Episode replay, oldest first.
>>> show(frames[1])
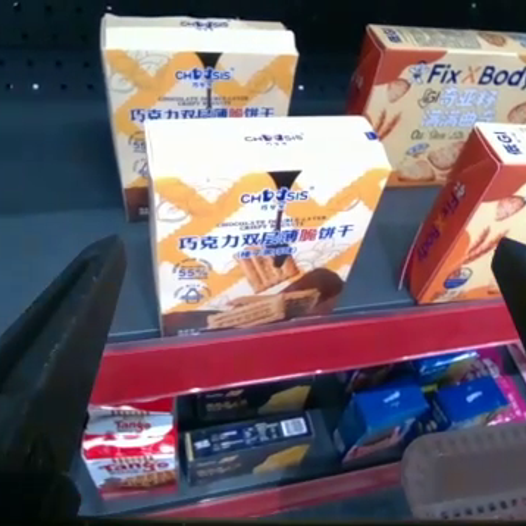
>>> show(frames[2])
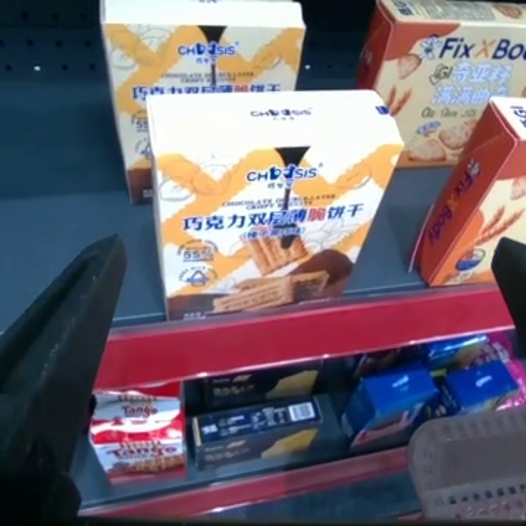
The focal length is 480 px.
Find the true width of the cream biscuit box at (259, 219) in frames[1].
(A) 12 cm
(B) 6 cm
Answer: (A)
